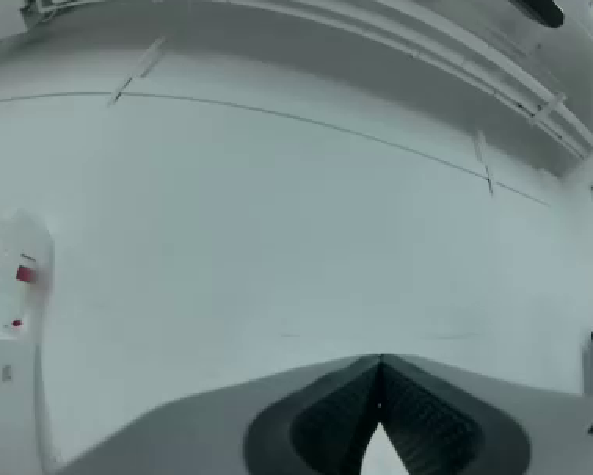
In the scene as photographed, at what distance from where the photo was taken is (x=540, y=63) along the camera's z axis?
111.7 cm

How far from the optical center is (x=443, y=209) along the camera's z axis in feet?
3.637

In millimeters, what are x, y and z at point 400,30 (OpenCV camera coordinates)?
(513, -1246, 1045)

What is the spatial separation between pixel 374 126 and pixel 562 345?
198.9cm

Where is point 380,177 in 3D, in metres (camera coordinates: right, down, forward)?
(0.412, -0.309, 1.127)

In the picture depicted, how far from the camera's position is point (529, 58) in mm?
1120

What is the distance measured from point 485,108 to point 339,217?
2.009 m

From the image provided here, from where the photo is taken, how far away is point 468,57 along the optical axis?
1048mm

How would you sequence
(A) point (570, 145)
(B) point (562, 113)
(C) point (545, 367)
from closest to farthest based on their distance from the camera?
(C) point (545, 367), (B) point (562, 113), (A) point (570, 145)

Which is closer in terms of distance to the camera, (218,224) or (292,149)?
(218,224)

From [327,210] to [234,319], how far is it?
56.6 centimetres

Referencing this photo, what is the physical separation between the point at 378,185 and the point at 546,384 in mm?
1634

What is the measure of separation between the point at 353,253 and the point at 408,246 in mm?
280

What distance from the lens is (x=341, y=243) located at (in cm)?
98.3

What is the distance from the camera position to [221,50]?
1.352m

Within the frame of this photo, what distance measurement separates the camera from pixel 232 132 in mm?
1121

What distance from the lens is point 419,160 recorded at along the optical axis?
1209 millimetres

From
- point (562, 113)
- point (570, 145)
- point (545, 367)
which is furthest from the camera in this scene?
point (570, 145)

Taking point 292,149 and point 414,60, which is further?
point 414,60

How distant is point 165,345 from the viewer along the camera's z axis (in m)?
0.793

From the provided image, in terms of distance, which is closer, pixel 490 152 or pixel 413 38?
pixel 413 38

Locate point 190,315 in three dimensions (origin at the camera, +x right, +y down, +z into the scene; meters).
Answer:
(-0.382, 0.269, 0.838)

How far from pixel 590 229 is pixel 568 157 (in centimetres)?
87.6
